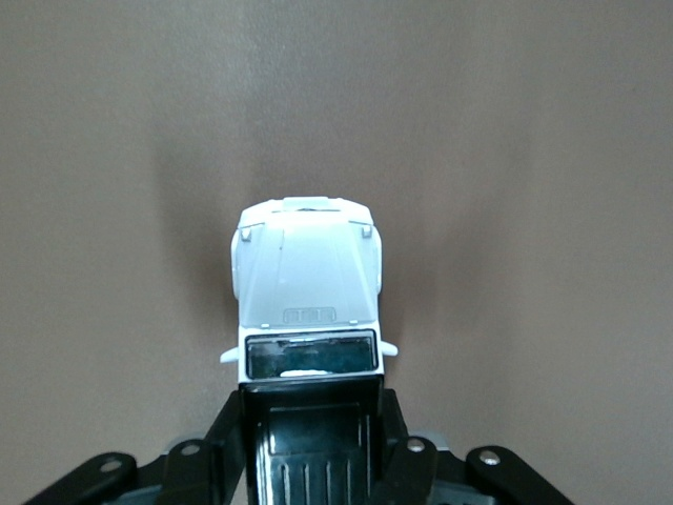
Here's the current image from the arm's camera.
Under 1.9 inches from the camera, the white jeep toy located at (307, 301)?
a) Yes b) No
b
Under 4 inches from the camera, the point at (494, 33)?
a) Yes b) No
b
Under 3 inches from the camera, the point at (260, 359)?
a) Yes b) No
b
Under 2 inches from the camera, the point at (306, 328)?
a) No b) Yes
a
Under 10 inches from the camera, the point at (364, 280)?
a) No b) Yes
b
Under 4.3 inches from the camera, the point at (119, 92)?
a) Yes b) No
b
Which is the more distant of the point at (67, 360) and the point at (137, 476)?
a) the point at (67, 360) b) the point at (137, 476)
a
